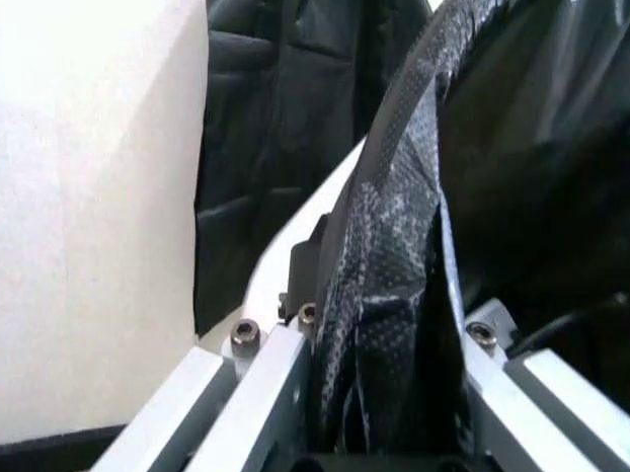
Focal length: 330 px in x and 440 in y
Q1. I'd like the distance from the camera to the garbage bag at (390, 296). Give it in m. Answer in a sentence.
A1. In this image, the depth of the garbage bag at (390, 296) is roughly 0.074 metres.

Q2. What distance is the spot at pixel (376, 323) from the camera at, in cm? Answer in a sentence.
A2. From the lens, the spot at pixel (376, 323) is about 7.4 centimetres away.

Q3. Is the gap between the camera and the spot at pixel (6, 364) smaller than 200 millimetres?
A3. no

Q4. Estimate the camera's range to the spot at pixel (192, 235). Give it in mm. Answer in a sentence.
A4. In camera coordinates, the spot at pixel (192, 235) has a depth of 394 millimetres.

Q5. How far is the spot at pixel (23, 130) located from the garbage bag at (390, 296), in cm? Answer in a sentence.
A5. The real-world distance between the spot at pixel (23, 130) and the garbage bag at (390, 296) is approximately 37.6 centimetres.

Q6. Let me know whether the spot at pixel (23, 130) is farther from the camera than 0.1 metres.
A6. yes

